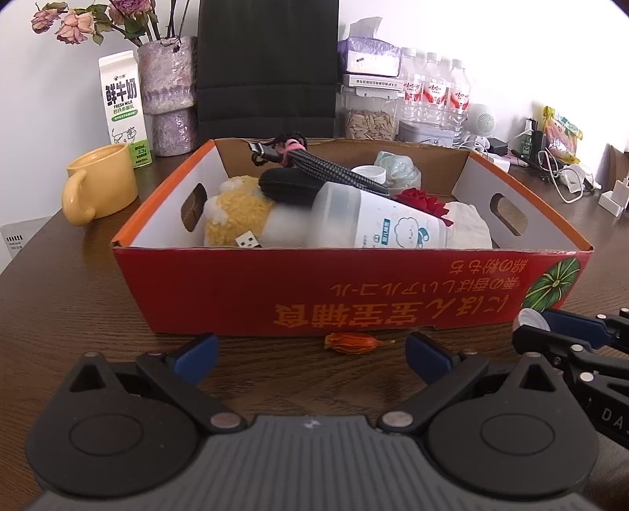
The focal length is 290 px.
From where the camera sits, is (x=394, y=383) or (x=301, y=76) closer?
(x=394, y=383)

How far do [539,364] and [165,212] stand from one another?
0.742 feet

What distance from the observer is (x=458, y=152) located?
1.074 feet

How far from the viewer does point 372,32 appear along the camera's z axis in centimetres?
39.1

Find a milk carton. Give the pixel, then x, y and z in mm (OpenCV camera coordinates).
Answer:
(124, 106), at (-336, -278, 391)

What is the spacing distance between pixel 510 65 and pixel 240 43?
0.66 m

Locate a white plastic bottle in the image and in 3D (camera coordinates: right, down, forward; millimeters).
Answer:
(377, 220), at (37, -23, 161)

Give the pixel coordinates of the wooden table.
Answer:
(59, 307)

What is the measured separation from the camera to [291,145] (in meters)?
0.22

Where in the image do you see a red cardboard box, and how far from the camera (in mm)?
[299, 287], 148 mm

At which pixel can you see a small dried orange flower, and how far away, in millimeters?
(350, 341), 167 millimeters

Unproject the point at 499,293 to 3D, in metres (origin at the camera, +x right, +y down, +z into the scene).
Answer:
(0.122, 0.020, 0.163)

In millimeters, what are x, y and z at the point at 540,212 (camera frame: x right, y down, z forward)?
(213, -46, 211)

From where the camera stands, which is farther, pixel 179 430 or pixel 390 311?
pixel 390 311

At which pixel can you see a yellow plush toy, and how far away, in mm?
(236,212), 197 mm

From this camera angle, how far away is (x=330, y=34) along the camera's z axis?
1.288 ft

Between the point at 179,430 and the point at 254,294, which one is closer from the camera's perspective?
the point at 179,430

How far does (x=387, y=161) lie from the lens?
0.30 metres

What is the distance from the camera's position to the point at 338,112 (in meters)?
0.52

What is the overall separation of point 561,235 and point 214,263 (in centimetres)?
26.6

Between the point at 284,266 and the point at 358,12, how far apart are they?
0.62 m

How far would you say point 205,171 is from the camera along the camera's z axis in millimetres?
271

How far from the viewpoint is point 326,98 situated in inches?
18.38
